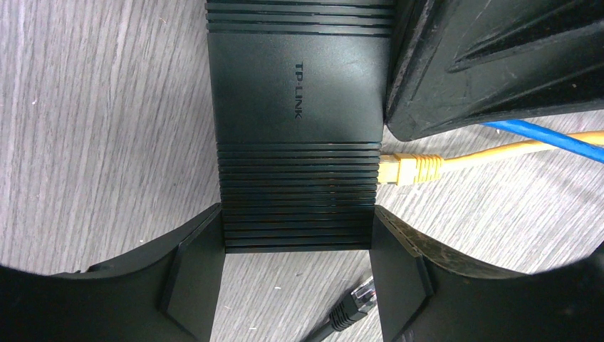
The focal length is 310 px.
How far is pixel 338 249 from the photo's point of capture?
0.447 ft

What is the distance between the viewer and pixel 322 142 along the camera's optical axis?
118mm

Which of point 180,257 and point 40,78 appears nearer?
point 180,257

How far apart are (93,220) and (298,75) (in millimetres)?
126

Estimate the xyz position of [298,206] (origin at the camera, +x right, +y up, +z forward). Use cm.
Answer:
(-0.2, -1.4, 12.7)

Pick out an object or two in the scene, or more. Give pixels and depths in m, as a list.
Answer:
- loose black plug (354, 305): 0.174 m
- yellow plug (410, 169): 0.138 m
- black TP-LINK switch (300, 107): 0.113 m

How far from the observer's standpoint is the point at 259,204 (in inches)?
4.93

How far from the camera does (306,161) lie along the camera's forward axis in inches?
4.73

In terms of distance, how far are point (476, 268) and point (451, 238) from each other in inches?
4.62

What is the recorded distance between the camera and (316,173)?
122mm

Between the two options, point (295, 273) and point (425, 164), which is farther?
point (295, 273)

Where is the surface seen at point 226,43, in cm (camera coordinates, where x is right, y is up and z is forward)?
(-2.5, 4.3, 10.3)

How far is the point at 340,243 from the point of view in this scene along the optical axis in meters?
0.136

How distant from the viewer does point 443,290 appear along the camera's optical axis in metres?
0.067

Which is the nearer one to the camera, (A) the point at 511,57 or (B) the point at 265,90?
(A) the point at 511,57

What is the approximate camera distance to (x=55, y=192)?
0.145 m

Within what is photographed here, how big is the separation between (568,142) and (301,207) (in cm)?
11.7

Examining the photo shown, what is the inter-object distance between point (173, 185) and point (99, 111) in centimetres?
4.5
